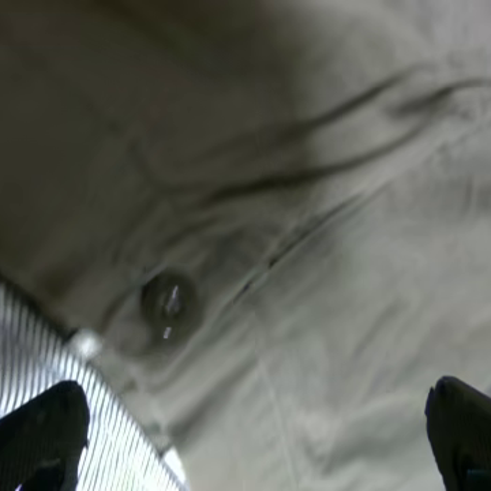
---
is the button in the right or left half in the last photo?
left
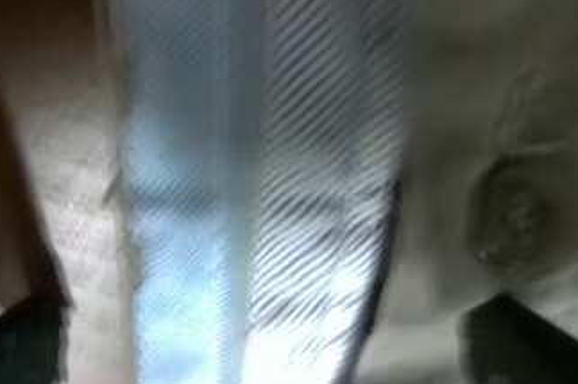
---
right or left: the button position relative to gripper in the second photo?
right
